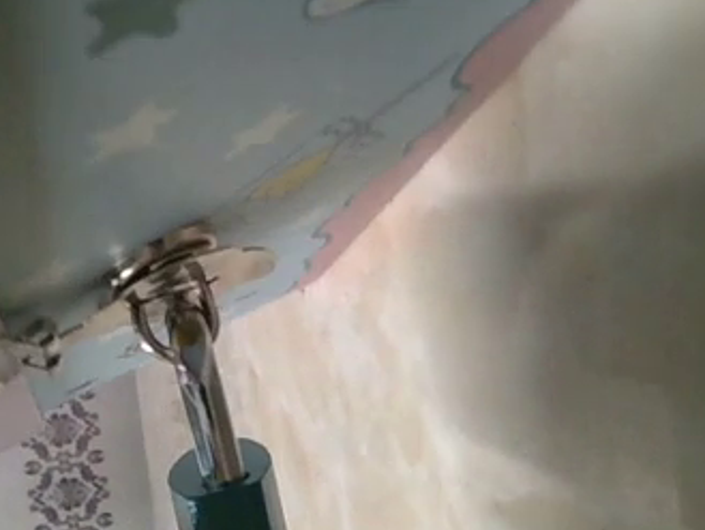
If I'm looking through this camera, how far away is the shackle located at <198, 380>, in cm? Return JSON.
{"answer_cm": 8.1}
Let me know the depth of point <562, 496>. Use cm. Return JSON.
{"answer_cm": 9.5}
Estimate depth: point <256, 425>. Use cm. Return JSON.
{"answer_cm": 25.0}
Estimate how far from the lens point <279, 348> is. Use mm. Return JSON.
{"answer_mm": 209}
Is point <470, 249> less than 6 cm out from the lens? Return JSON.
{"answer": false}
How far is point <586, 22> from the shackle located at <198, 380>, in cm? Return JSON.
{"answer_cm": 5.0}
